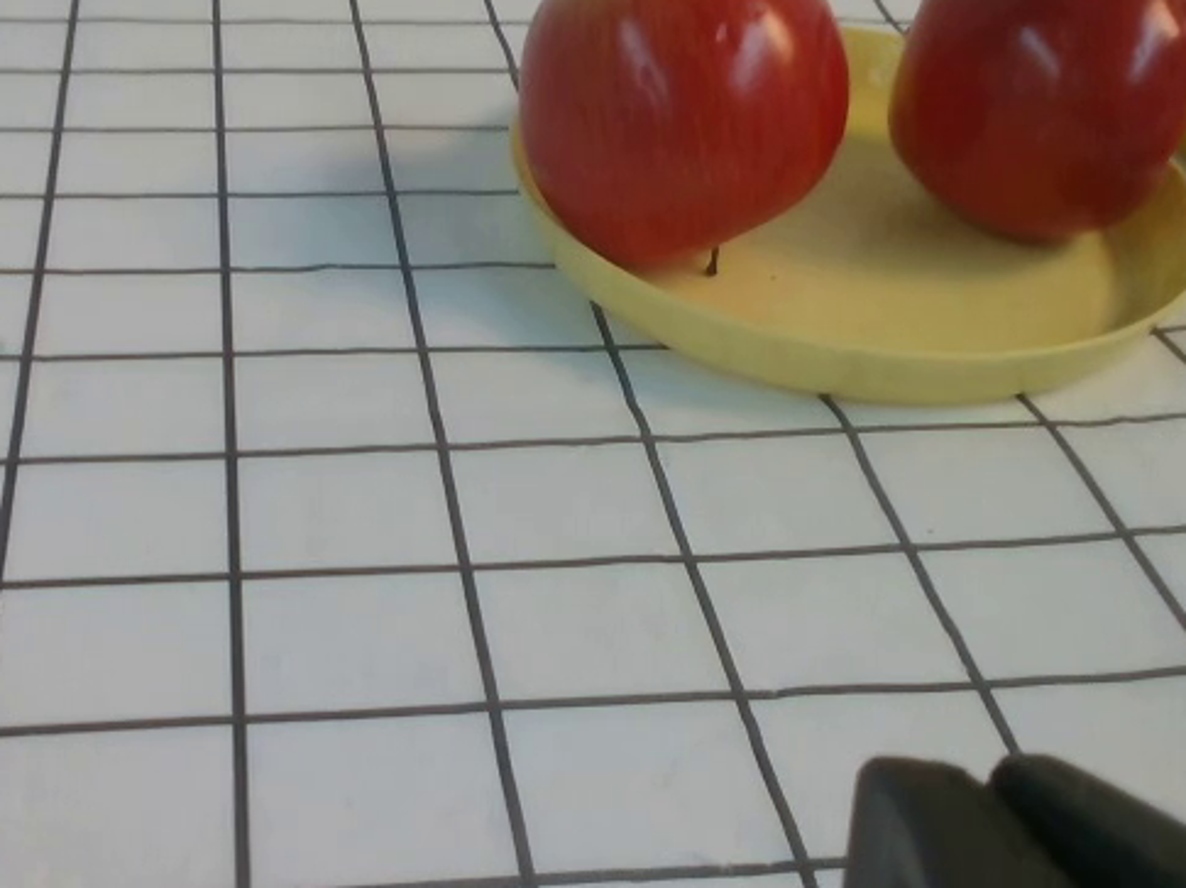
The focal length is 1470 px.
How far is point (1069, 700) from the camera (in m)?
0.285
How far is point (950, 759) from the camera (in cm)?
27.3
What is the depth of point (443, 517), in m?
0.318
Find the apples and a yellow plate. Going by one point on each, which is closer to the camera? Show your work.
Apples: pixel (685, 84), depth ≈ 33.8 cm
Yellow plate: pixel (857, 316), depth ≈ 37.7 cm
Compare the depths: 33.8 < 37.7
Answer: apples
